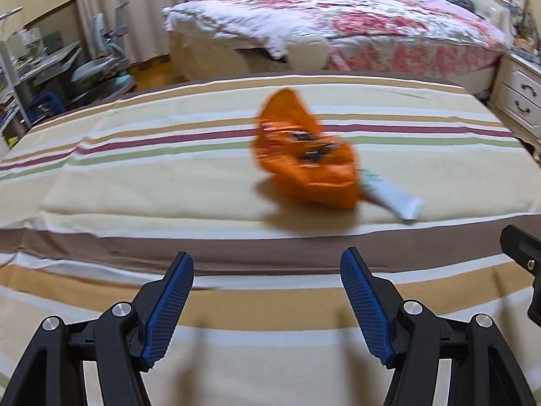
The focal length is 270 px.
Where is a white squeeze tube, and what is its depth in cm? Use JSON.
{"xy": [376, 189], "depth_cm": 17.1}
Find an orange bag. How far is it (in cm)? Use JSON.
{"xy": [311, 166], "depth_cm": 15.8}
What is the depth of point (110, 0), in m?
1.699
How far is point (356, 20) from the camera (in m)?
0.606
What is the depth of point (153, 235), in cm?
16.8
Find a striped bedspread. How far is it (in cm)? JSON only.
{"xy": [268, 370], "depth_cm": 10.7}
